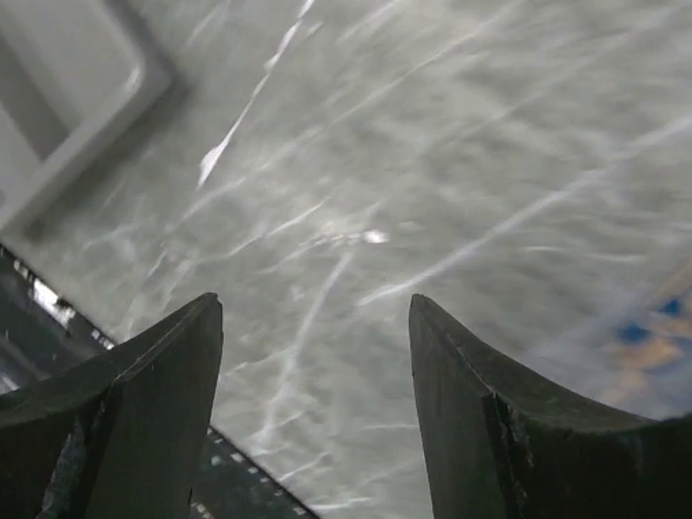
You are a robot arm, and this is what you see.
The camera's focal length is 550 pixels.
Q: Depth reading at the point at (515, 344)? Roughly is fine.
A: I'd say 24 cm.
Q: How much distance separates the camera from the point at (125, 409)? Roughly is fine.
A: 8 cm from the camera.
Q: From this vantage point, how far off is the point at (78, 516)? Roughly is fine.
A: The depth is 7 cm.
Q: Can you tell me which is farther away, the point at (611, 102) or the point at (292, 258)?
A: The point at (292, 258), I'd say.
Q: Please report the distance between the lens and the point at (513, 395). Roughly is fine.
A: It's 8 cm away.
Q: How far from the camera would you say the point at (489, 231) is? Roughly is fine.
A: 23 cm or so.
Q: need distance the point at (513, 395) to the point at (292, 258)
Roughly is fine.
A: My estimate is 19 cm.
